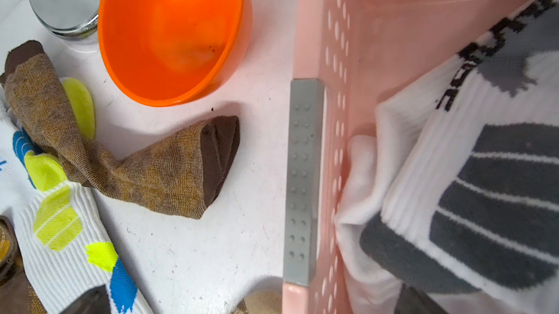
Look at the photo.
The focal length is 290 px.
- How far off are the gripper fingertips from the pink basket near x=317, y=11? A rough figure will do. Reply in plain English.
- The distance separating the pink basket near x=317, y=11 from the fingertips is 11 centimetres.
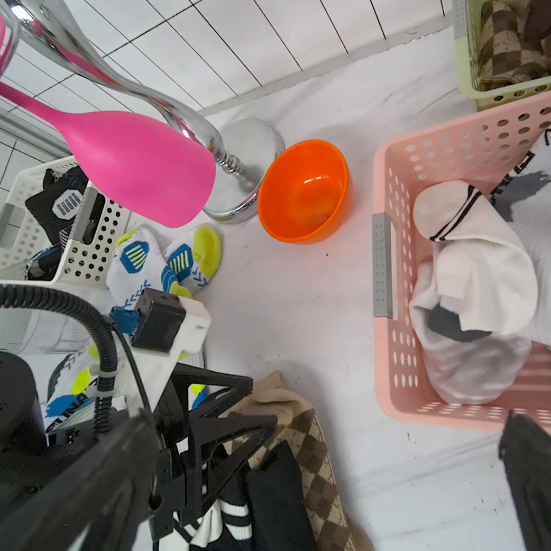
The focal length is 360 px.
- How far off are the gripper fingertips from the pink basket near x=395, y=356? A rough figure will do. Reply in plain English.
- The distance separating the pink basket near x=395, y=356 from the fingertips is 18 centimetres.
